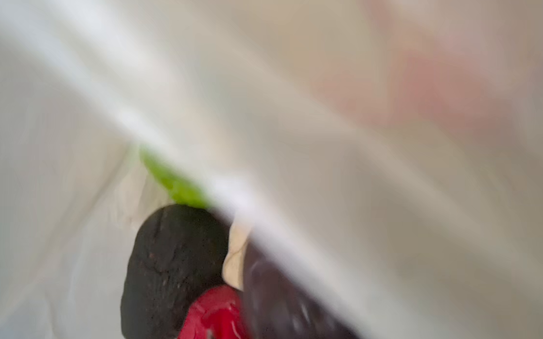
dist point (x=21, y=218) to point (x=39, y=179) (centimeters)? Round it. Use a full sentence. A string stretched from point (x=21, y=218) to point (x=39, y=179) would measure 3 centimetres.
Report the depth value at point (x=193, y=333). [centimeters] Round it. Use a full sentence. The z-distance from the camera to point (x=193, y=333) is 18 centimetres.
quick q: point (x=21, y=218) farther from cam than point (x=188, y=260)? Yes.
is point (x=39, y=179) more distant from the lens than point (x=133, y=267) Yes.
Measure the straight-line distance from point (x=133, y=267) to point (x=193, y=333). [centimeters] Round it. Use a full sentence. The segment joining point (x=133, y=267) and point (x=193, y=333) has a length of 6 centimetres.
